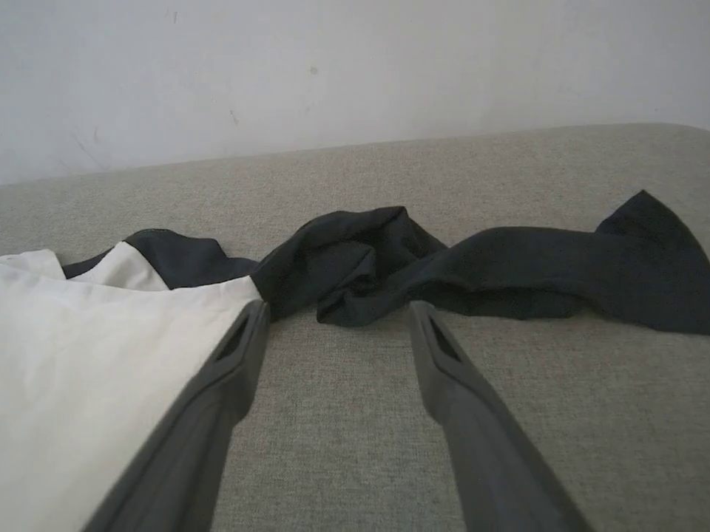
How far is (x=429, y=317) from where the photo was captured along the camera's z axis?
0.340 ft

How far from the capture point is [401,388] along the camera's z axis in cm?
18.9

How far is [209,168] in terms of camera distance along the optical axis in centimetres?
39.3

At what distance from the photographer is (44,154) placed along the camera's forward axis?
1.845ft

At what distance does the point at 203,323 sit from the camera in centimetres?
19.3

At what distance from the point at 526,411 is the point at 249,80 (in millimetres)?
472

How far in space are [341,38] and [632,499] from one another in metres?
0.468

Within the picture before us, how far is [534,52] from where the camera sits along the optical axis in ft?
1.366

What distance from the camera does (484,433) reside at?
72mm

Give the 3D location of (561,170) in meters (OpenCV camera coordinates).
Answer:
(0.174, -0.081, 0.316)

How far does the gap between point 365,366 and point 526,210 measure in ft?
0.574

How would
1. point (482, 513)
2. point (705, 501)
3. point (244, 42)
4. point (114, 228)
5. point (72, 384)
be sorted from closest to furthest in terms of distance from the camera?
point (482, 513) → point (705, 501) → point (72, 384) → point (114, 228) → point (244, 42)

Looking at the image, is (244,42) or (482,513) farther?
(244,42)

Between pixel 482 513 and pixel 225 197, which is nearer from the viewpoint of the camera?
pixel 482 513

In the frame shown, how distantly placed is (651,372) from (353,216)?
0.177 m

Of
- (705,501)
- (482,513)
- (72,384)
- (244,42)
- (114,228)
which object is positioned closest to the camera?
(482,513)

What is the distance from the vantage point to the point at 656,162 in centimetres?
31.7

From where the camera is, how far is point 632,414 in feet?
0.564

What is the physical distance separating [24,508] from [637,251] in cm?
35.5

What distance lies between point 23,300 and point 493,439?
0.986ft

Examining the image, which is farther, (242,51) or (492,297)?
(242,51)

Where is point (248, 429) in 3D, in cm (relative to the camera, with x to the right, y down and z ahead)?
(-5.4, 8.2, 18.1)

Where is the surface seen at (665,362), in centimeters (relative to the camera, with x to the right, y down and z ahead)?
(15.6, 4.9, 18.7)
